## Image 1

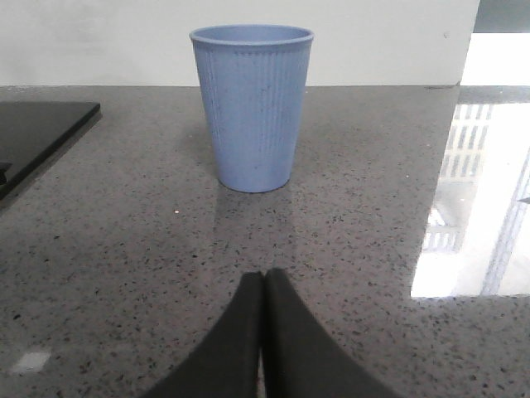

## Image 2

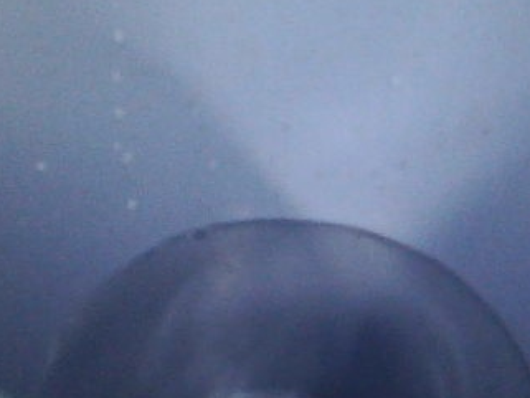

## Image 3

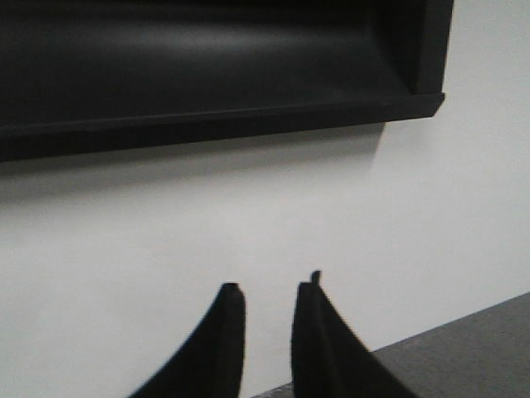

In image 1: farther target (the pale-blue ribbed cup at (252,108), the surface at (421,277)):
The pale-blue ribbed cup at (252,108).
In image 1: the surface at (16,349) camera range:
17.8 cm.
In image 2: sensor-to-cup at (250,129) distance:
11.0 cm.
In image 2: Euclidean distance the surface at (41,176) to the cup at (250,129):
2.9 cm.
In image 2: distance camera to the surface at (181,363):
10.4 cm.
